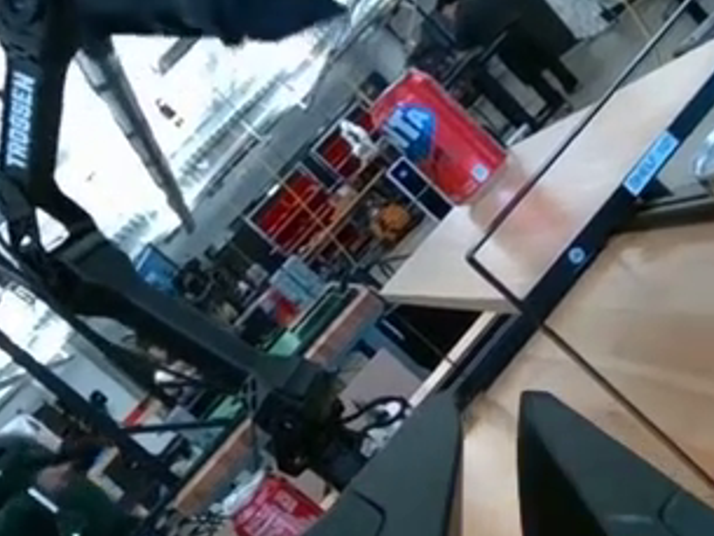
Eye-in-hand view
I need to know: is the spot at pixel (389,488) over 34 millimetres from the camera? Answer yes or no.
yes
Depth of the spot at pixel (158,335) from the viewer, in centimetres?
76.1 centimetres
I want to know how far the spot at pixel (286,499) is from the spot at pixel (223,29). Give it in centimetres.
39.1 centimetres
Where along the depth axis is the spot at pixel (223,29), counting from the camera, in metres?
0.579 metres
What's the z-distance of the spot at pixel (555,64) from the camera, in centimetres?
441.9 centimetres
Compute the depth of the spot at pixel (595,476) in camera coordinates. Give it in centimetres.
7.4 centimetres
